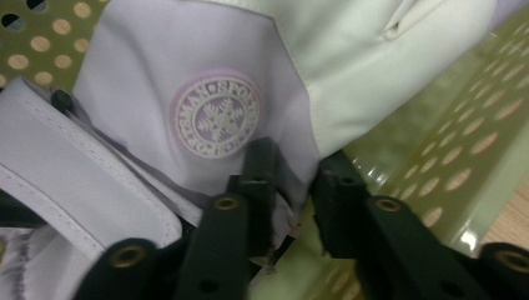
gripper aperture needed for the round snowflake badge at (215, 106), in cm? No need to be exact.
3

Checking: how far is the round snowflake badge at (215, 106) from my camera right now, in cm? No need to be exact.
9

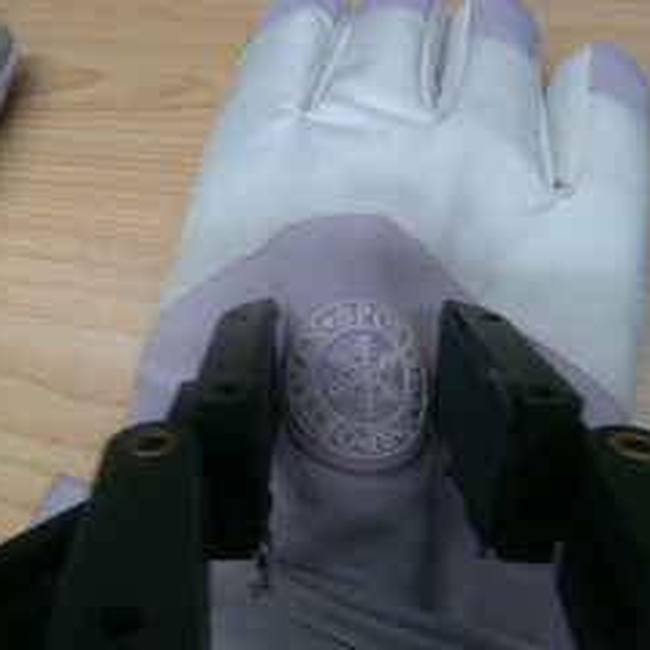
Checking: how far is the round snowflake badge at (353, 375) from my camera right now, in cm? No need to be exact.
10

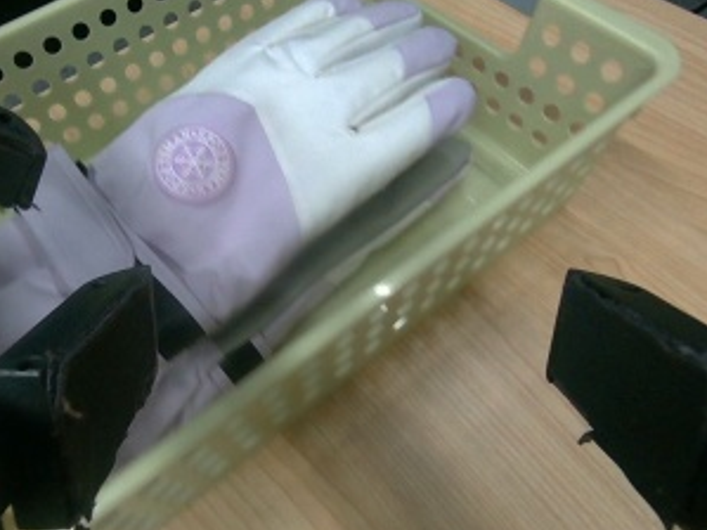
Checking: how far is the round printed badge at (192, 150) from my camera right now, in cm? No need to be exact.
19

